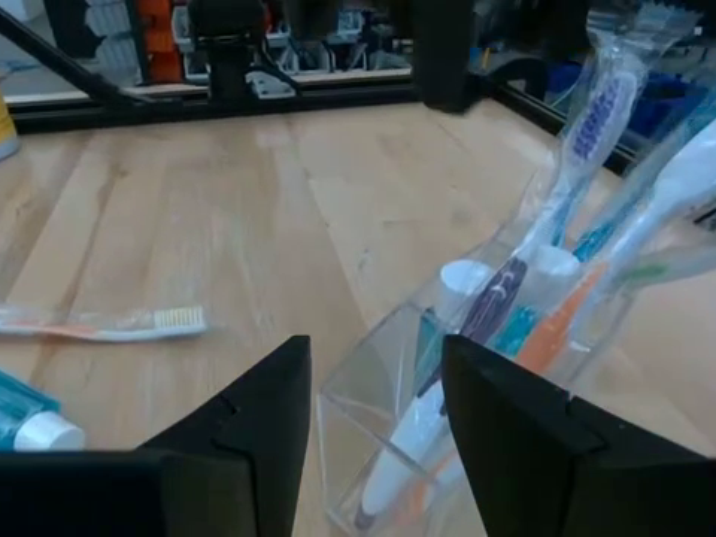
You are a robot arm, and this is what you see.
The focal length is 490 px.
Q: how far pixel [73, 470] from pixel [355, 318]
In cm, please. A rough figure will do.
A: It's about 28 centimetres.
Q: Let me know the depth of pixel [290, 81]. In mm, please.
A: I'd say 648 millimetres.
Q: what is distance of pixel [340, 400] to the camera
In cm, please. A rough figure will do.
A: The camera is 25 centimetres from pixel [340, 400].
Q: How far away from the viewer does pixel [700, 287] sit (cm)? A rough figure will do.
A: Its depth is about 35 centimetres.
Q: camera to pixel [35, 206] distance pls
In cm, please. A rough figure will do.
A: Close to 42 centimetres.
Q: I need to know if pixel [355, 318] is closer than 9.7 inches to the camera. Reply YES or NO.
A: NO.
